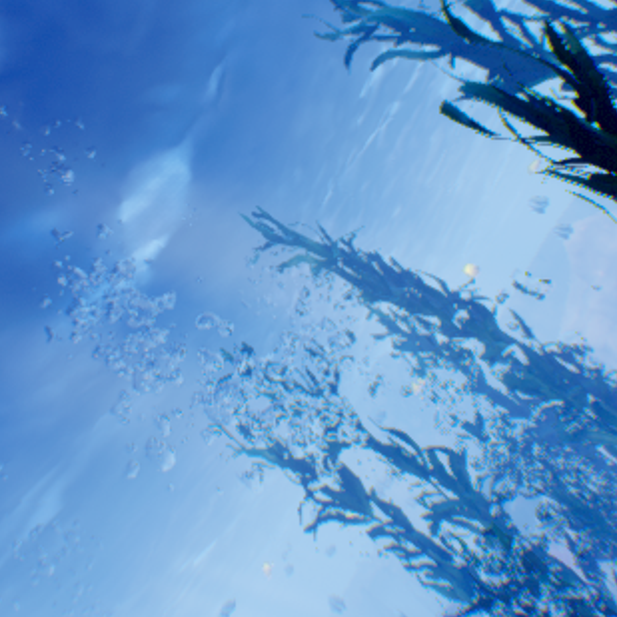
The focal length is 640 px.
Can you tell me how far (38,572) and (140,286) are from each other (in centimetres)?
1022

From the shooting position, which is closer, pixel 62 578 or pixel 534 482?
pixel 534 482

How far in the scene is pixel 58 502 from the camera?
18083 mm

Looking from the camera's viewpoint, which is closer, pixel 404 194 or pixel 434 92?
pixel 434 92

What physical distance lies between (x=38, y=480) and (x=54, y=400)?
2.86 meters

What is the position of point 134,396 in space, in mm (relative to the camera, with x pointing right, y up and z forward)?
(-4980, -2368, 18321)

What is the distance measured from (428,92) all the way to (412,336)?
1720 cm

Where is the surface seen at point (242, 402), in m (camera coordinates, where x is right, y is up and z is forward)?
(-2.94, -3.70, 27.95)

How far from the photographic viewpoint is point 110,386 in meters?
16.7

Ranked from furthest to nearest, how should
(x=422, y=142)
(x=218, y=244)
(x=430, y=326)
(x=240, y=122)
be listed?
(x=422, y=142)
(x=218, y=244)
(x=240, y=122)
(x=430, y=326)

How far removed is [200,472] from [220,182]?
654 inches

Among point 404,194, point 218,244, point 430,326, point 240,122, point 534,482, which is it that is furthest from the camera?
point 404,194

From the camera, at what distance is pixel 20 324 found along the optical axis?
11.9m

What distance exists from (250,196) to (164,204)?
154 inches

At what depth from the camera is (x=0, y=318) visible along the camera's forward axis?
11289 millimetres

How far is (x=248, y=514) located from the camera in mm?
43263

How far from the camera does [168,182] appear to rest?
13.3m

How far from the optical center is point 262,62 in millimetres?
13709

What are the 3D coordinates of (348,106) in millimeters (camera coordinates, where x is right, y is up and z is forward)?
(1208, 6315, 19425)

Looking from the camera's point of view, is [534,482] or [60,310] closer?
[534,482]

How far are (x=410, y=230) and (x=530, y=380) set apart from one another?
97.7 ft

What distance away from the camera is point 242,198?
16865 mm

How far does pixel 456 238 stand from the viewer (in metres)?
54.3
